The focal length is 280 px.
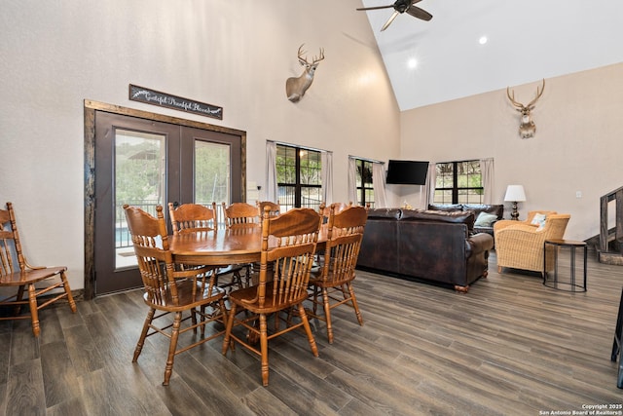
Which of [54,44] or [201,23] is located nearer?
[54,44]

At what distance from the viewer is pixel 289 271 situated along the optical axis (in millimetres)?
1659

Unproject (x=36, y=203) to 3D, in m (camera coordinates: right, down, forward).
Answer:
(-2.80, -0.05, 2.80)

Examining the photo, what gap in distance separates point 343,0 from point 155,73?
494 cm

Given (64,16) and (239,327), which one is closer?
(239,327)

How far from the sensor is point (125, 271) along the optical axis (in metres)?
3.32

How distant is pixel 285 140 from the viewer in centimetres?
518

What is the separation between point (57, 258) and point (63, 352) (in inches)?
56.3

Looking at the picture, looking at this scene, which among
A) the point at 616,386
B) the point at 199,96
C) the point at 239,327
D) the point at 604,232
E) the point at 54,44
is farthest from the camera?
the point at 604,232

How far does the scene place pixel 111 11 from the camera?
3.20 metres

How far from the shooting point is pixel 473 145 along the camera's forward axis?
7.35 meters

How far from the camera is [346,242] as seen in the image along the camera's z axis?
2178 millimetres

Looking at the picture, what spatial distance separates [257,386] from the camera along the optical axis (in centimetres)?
161

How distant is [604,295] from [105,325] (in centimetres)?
516

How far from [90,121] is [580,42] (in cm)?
867

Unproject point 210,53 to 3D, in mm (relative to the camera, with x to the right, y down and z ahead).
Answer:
(-1486, -2283, 4066)

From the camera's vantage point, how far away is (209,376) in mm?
1701

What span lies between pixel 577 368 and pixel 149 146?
4567mm

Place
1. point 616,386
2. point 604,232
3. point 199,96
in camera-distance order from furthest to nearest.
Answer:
point 604,232 > point 199,96 > point 616,386

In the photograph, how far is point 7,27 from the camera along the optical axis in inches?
104

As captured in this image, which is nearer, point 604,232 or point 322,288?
point 322,288

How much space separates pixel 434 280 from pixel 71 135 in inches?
177

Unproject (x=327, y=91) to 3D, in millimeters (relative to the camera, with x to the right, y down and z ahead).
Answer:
(352, -2557, 6035)
